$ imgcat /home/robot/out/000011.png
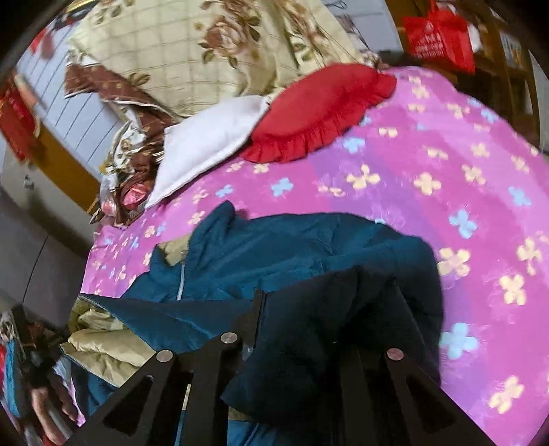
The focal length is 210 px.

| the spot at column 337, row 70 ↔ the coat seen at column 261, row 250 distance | 47 cm |
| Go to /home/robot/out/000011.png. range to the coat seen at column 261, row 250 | 24 cm |
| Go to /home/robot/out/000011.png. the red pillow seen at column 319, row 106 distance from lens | 34 cm |
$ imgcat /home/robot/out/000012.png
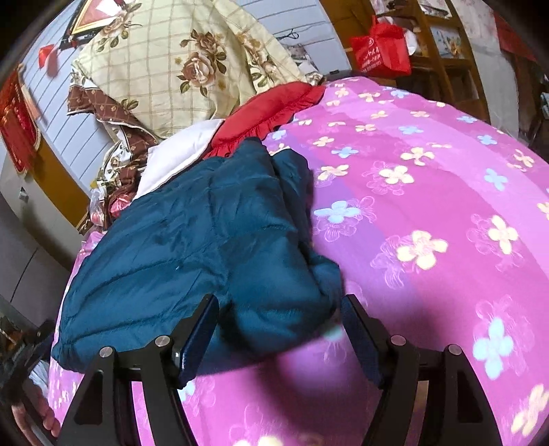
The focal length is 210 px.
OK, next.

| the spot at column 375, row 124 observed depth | 32 cm |
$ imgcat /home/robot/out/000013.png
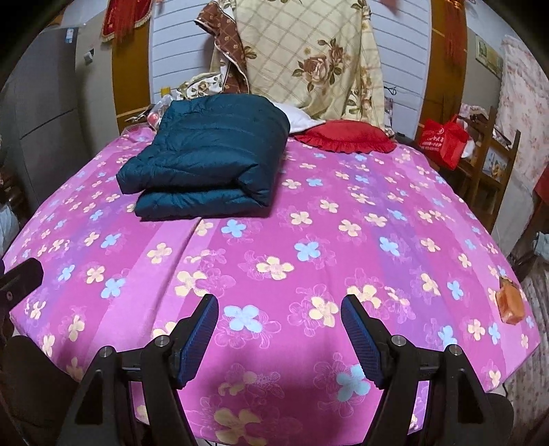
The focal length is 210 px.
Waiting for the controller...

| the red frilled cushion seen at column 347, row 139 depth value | 65 cm |
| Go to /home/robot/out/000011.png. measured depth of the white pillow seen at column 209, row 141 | 47 cm |
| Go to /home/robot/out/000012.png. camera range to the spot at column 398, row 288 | 15 cm |
